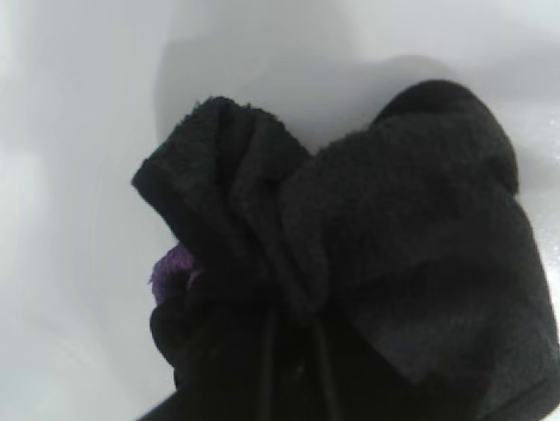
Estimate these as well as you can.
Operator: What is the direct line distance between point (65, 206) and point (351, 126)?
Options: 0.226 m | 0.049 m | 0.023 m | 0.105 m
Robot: 0.105 m
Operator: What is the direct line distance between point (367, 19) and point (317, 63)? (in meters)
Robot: 0.017 m
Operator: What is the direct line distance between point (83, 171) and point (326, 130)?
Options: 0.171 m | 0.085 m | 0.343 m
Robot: 0.085 m
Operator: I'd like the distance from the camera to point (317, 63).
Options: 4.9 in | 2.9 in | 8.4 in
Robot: 4.9 in
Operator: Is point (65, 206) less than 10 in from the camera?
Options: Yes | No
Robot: Yes
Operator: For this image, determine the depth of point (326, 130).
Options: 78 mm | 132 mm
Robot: 132 mm
